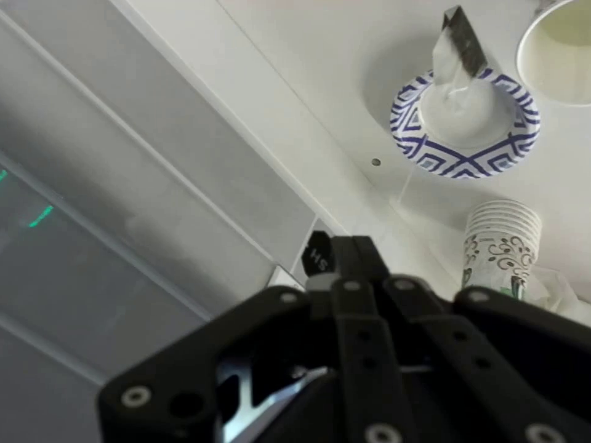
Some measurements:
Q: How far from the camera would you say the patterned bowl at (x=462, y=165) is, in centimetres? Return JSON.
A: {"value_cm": 54.6}
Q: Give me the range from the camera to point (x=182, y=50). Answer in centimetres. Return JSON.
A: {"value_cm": 48.7}
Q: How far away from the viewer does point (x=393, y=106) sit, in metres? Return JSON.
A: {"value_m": 0.509}
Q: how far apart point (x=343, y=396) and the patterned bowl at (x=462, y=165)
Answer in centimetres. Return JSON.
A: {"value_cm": 51.3}
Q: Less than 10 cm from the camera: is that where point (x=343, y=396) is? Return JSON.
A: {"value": true}
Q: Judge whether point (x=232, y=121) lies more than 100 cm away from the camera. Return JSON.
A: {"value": false}
